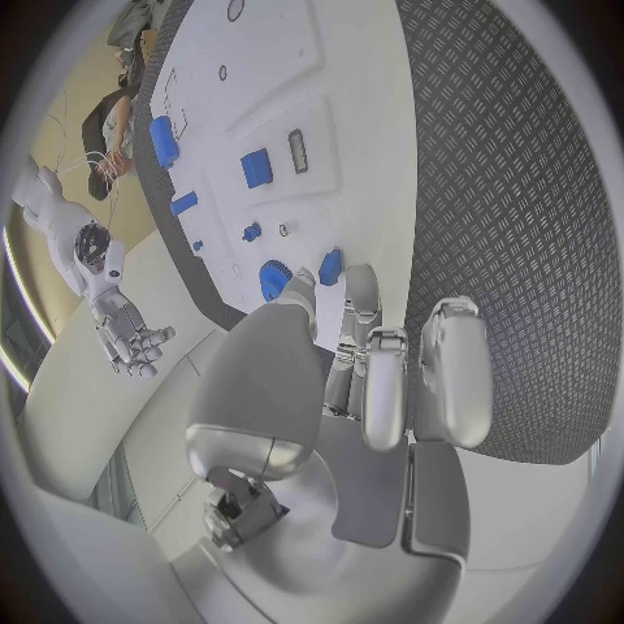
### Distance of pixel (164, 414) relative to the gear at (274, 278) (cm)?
138.7 cm

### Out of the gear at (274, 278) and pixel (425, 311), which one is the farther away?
The gear at (274, 278)

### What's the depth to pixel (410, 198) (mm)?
87 mm

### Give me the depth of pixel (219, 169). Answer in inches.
6.0 in

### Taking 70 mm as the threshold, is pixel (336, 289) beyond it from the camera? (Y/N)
Y

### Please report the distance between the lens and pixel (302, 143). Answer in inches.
3.8 in

